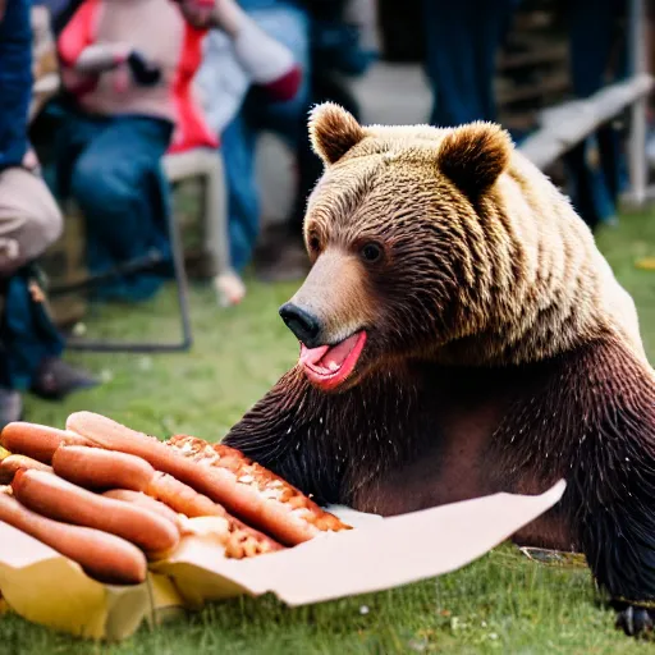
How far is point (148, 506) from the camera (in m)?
2.715
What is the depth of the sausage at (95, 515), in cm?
264.5
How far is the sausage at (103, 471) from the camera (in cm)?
274.2
